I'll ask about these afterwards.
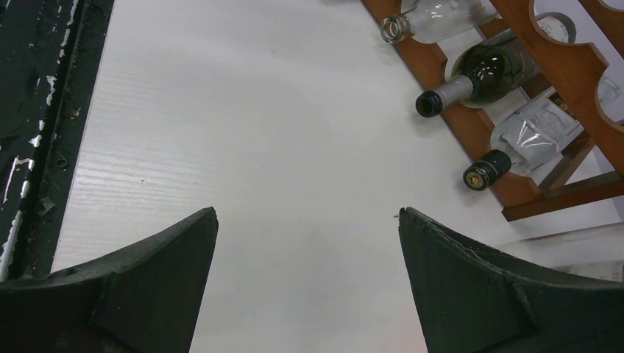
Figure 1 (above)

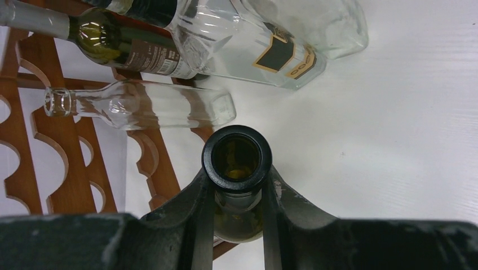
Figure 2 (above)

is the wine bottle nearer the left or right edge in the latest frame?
left
